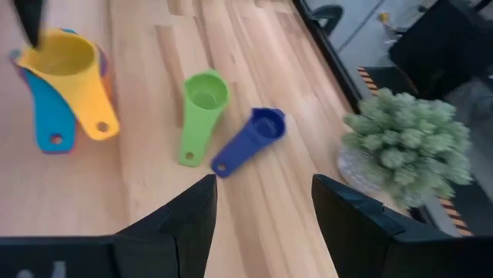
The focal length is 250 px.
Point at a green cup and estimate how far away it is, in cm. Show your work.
Location: (206, 91)
Edges: (201, 161), (207, 71)
Span in pixels = √((207 − 201)² + (161 − 71)²) = 90 px
Real span ≈ 12.5 cm
Depth = focal length × real span / span in pixels = 250 × 12.5 / 90 = 34.7 cm
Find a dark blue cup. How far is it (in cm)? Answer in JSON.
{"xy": [264, 128], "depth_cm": 36.7}
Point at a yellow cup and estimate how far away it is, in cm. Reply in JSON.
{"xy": [64, 62], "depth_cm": 28.4}
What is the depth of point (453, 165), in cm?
28.7
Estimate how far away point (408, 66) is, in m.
2.06
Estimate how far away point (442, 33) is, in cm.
182.4
